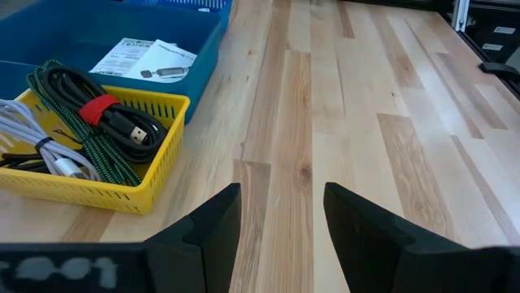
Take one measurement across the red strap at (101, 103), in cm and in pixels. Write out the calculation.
Actual size: about 3.0 cm
Endpoints: (85, 120), (110, 95)
Apparent size = sqrt((110 - 85)^2 + (120 - 95)^2) = 35 px
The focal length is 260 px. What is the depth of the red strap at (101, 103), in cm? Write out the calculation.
Distance from the camera = focal length * actual size / apparent size = 260 * 3.0 / 35 = 22.3 cm
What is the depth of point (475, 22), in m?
0.65
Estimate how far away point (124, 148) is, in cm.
22.7
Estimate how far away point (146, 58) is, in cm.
33.6
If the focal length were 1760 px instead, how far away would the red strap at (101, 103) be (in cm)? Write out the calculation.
Distance from the camera = focal length * actual size / apparent size = 1760 * 3.0 / 35 = 150.9 cm
